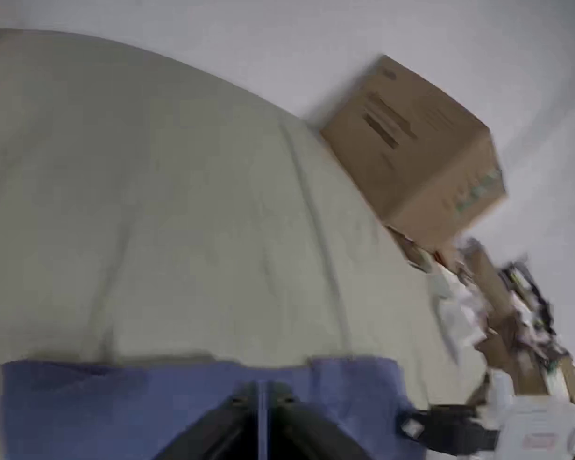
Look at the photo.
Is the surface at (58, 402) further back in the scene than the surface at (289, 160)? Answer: nope
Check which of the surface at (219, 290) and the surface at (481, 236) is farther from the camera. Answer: surface at (481, 236)
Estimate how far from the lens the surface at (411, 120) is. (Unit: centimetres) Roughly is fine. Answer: 87
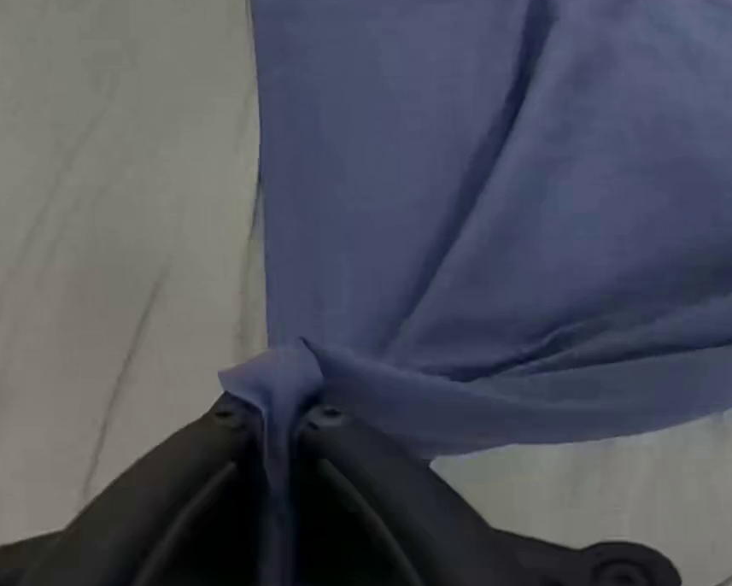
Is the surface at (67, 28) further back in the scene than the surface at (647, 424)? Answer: yep
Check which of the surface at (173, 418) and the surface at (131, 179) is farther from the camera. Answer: surface at (131, 179)
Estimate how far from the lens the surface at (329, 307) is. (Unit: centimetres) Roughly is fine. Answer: 19
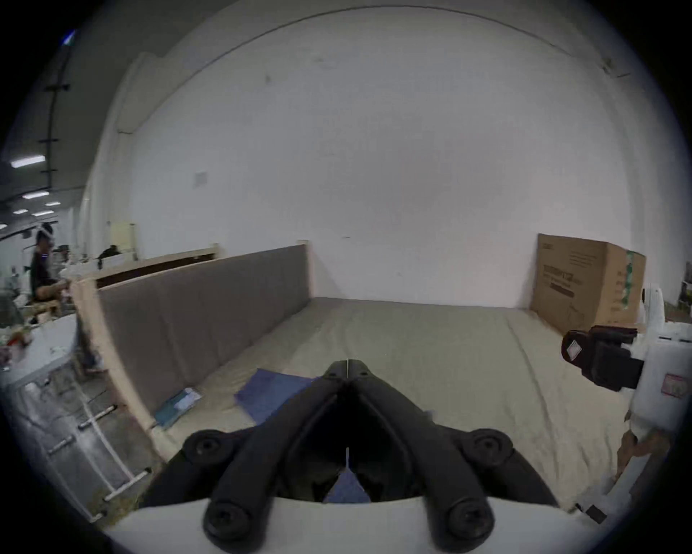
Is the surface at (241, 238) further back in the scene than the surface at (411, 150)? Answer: yep
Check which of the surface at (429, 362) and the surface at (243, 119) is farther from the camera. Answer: surface at (243, 119)
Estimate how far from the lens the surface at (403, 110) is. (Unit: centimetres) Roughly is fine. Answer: 95
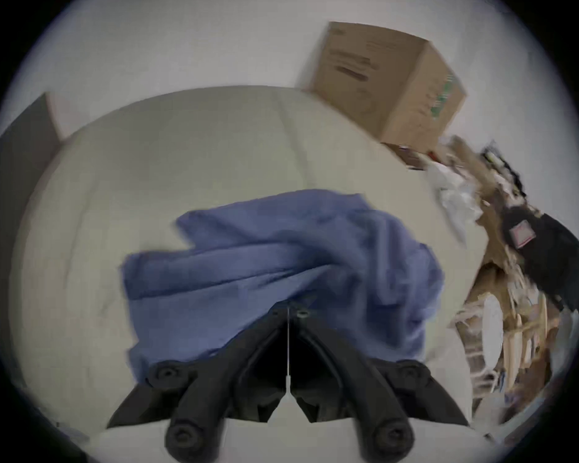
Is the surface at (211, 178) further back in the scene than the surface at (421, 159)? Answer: nope
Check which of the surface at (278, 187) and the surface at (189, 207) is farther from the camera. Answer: surface at (278, 187)
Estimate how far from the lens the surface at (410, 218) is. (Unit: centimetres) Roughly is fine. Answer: 36
